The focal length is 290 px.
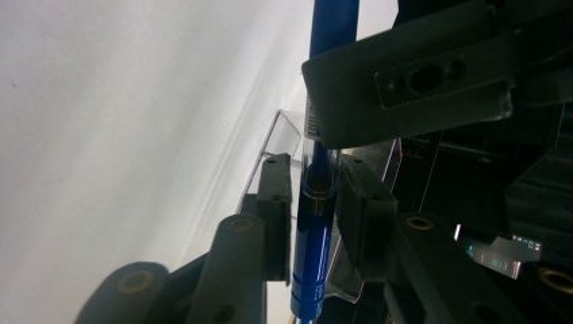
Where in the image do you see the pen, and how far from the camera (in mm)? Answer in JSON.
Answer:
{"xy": [312, 235], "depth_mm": 85}

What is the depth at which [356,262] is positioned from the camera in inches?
2.96

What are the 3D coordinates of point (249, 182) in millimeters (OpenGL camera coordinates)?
(-29, -16, -236)

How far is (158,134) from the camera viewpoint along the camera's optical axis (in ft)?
0.507

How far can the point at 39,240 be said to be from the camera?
11.8 cm

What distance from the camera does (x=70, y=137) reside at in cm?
11.9

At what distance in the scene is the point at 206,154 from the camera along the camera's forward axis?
188mm

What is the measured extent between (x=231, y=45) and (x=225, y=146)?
0.066m

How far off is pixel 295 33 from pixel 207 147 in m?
0.127

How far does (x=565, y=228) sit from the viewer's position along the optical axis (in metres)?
2.091

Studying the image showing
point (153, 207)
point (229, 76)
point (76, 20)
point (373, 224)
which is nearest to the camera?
point (373, 224)

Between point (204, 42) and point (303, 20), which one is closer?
point (204, 42)

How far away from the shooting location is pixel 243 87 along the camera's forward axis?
0.205 m

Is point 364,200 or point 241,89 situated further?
point 241,89

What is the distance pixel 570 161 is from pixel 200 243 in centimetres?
278.4

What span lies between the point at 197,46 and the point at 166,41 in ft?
0.067

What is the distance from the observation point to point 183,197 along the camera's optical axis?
0.590ft

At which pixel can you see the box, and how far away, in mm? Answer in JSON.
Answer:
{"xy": [280, 142], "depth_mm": 259}

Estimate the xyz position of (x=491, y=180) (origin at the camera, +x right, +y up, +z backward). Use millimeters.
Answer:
(1418, -121, -2003)
